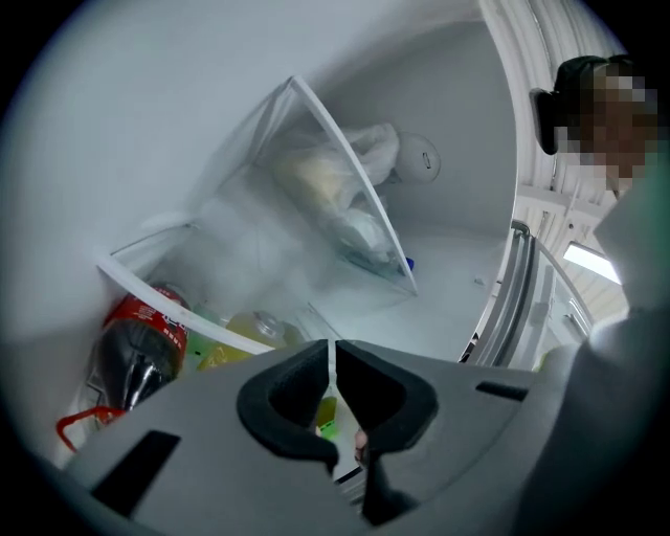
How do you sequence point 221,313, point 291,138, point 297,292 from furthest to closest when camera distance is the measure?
1. point 297,292
2. point 221,313
3. point 291,138

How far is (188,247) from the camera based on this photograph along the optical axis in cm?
26.8

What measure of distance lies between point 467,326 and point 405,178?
343 millimetres

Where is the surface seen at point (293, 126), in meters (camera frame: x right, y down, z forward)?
(-0.087, -0.296, 0.262)

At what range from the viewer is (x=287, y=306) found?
1.501ft

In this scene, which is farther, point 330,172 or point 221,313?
point 221,313

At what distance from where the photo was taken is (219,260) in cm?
31.7

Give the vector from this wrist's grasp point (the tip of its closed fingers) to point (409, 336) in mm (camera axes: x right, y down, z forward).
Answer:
(144, 89, 182)

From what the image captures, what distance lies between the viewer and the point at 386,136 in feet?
0.732

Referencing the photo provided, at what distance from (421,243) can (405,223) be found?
0.094 m

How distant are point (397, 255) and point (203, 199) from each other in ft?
1.212

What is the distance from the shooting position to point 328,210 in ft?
0.930

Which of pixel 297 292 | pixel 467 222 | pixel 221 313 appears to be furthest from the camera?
pixel 297 292

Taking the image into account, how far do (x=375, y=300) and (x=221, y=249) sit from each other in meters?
0.383

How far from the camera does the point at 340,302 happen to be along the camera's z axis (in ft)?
1.430

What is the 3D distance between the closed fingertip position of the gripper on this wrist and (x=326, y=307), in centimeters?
35.0

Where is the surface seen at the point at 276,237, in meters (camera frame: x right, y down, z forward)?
(-0.147, -0.075, 0.380)

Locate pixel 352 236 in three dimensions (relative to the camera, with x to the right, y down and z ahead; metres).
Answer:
(0.034, -0.062, 0.311)

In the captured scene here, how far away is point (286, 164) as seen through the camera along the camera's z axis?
0.251 m

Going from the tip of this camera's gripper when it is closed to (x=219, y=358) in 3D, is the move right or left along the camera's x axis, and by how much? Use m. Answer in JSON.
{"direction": "left", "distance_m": 0.164}

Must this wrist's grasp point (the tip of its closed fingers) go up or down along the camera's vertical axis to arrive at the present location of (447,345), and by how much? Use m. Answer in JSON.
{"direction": "down", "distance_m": 0.095}

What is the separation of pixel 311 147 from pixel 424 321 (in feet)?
1.314

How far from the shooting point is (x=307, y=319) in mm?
463

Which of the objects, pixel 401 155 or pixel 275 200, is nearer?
pixel 401 155

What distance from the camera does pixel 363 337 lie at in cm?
34.5

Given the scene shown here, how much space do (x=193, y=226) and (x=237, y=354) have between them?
0.917 ft

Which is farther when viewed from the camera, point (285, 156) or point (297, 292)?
point (297, 292)
